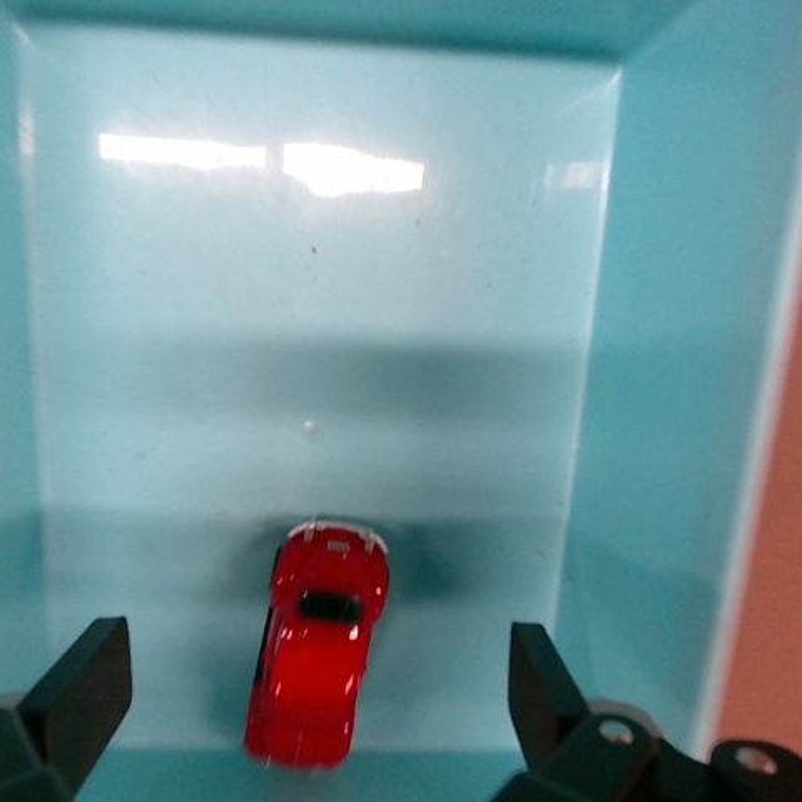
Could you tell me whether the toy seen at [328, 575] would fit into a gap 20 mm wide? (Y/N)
N
